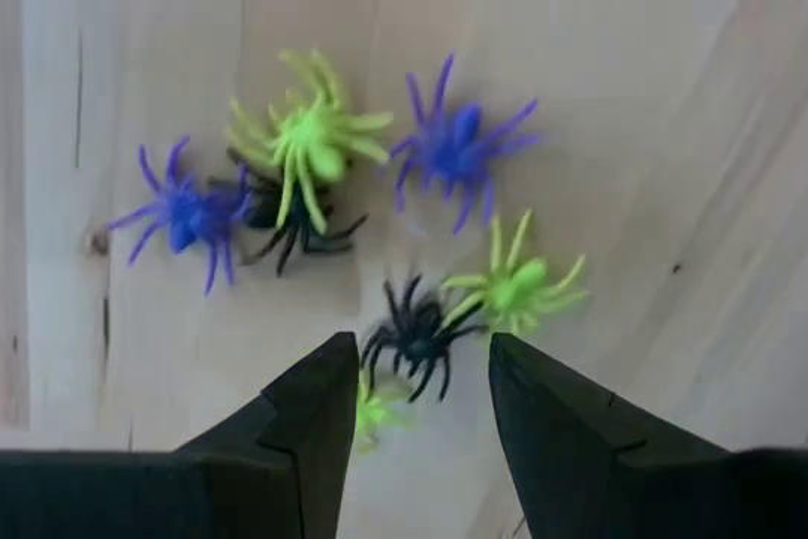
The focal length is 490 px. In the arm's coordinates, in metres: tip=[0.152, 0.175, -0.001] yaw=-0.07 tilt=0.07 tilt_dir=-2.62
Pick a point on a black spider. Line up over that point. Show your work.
Black spider: at (412, 331)
Where the gripper would land: (428, 334)
Gap right in the picture ≈ -0.004 m
Gap up in the picture ≈ 0.001 m
Picture right, in the arm's axes = (cos(yaw), sin(yaw)) = (cos(-0.07), sin(-0.07)) = (0.998, -0.070)
Picture up, in the arm's axes = (-sin(yaw), cos(yaw)) = (0.070, 0.998)
Move = gap right · picture right + gap up · picture up = -0.004 · (0.998, -0.070) + 0.001 · (0.070, 0.998) = (-0.004, 0.001) m
Target = tip + move = (0.152, 0.175) + (-0.004, 0.001) = (0.148, 0.176) m
Distance to move = √((-0.004)² + 0.001²) = 0.004 m
Lined up before moving (within 0.02 m)? 0.004 < 0.02, so yes
